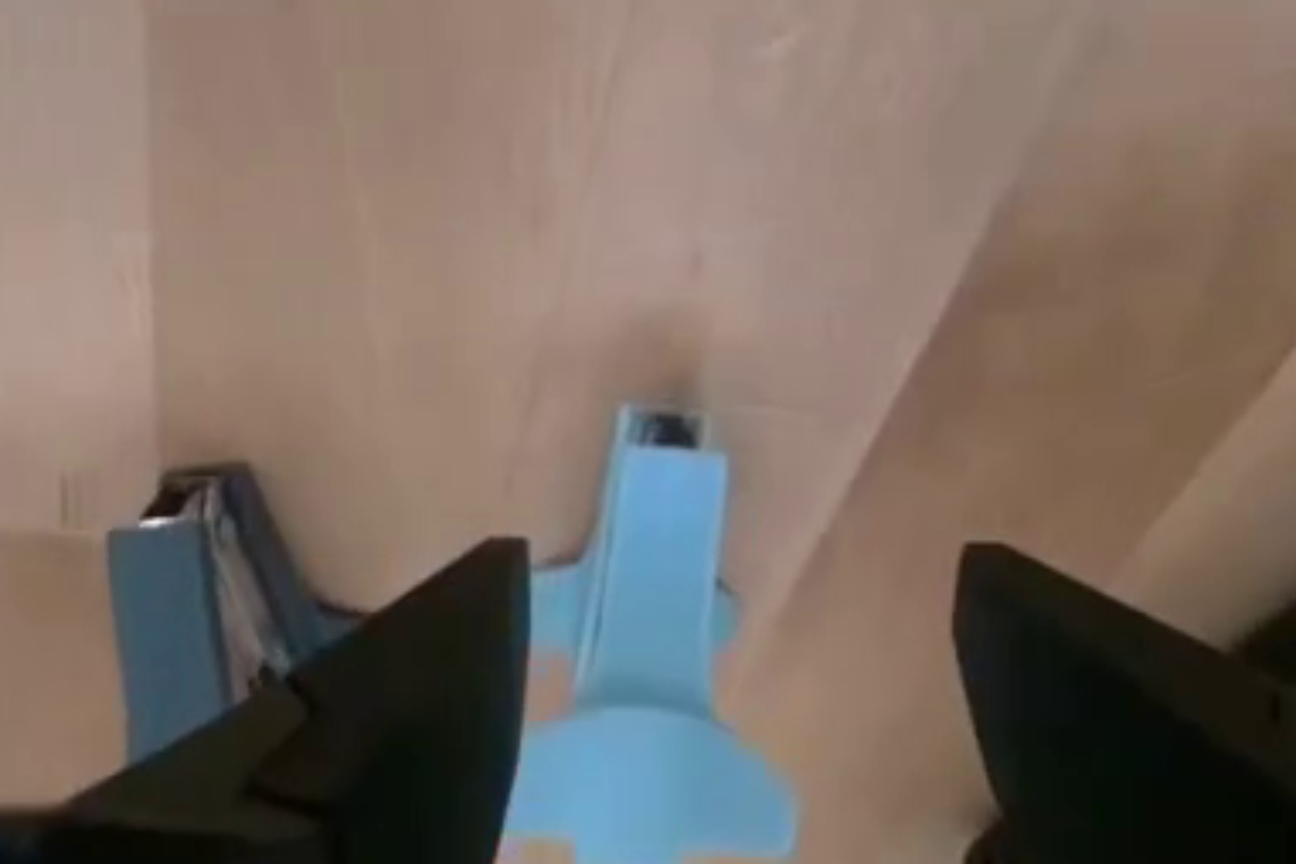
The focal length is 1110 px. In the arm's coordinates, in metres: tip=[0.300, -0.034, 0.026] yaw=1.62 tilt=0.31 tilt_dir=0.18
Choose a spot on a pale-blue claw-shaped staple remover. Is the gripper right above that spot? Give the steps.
Pale-blue claw-shaped staple remover: pixel (644, 784)
Spot straight below the gripper: (724, 378)
Error right in the image ≈ -0.012 m
Error up in the image ≈ -0.038 m
Image right, in the arm's axes = (cos(yaw), sin(yaw)) = (cos(1.62), sin(1.62)) = (-0.049, 0.999)
Image up, in the arm's axes = (-sin(yaw), cos(yaw)) = (-0.999, -0.049)
Move = error right × image right + error up × image up = -0.012 × (-0.049, 0.999) + (-0.038) × (-0.999, -0.049) = (0.039, -0.010) m
New position = tip + move = (0.300, -0.034) + (0.039, -0.010) = (0.339, -0.044) m
Length of the move = √(0.039² + (-0.010)²) = 0.040 m
Lined up (within 0.02 m)? 0.040 ≥ 0.02, so no
